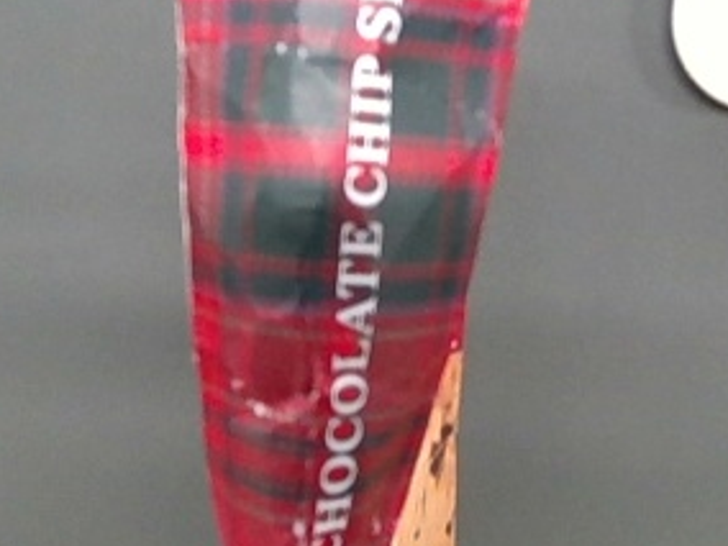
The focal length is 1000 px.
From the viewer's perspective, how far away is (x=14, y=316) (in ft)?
1.39

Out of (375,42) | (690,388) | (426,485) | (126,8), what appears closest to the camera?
(375,42)

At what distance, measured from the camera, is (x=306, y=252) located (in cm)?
8.6

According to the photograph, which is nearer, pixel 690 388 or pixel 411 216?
pixel 411 216

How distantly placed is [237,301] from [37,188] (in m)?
0.35

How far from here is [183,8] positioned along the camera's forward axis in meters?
0.09

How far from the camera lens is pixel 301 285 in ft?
0.29

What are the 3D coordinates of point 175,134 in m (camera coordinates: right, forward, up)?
(-0.077, 0.408, 0.056)

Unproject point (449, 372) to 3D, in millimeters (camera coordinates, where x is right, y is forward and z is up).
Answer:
(13, 146, -15)

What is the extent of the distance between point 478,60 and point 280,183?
2.0 cm

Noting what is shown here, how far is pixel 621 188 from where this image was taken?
41.4cm

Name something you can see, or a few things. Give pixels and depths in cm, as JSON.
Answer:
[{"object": "red cookie box", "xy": [349, 206], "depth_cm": 8.5}]

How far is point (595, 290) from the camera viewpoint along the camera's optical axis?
0.42m

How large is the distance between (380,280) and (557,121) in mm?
335

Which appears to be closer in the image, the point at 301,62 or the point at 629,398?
the point at 301,62

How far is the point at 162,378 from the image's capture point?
42.9 cm

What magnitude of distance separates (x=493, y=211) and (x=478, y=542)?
15.0cm

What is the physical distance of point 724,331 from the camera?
1.402 ft
